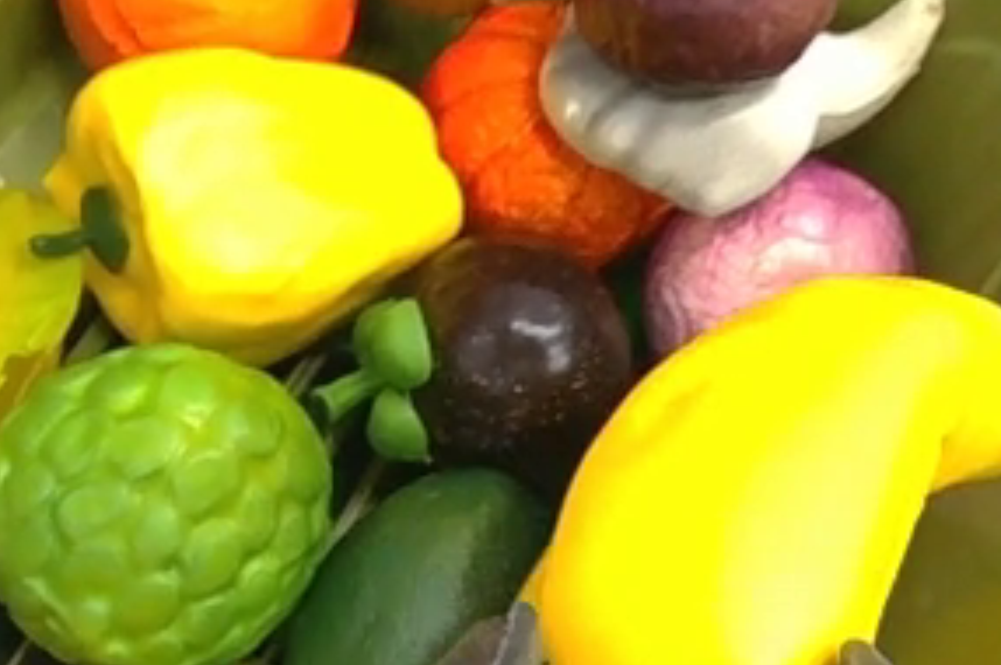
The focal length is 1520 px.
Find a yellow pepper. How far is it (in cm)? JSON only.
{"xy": [257, 183], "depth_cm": 34.2}
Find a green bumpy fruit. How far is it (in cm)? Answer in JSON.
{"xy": [152, 488], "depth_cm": 30.3}
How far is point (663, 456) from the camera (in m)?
0.161
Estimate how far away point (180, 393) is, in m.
0.311
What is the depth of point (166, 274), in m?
0.335
